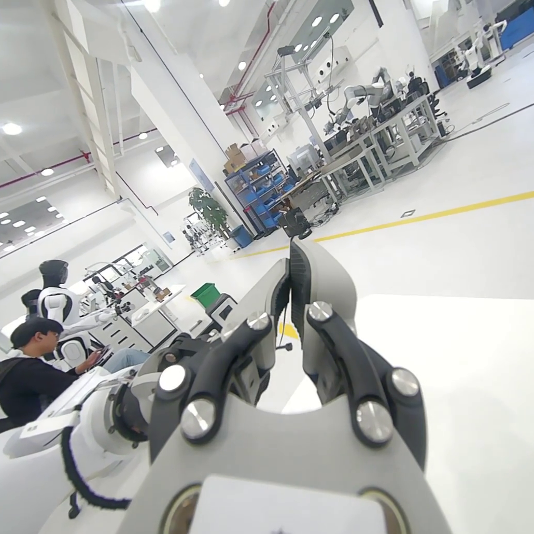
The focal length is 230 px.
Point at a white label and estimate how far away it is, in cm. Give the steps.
Pixel: (237, 512)
Opposite edges: (195, 511), (381, 511)
Apparent size = 381 − 195 = 186 px
True size ≈ 3.6 cm
Depth = focal length × true size / apparent size = 230 × 3.6 / 186 = 4.5 cm
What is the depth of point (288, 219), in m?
3.860
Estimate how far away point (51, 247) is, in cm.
528.2
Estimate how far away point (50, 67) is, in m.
3.867
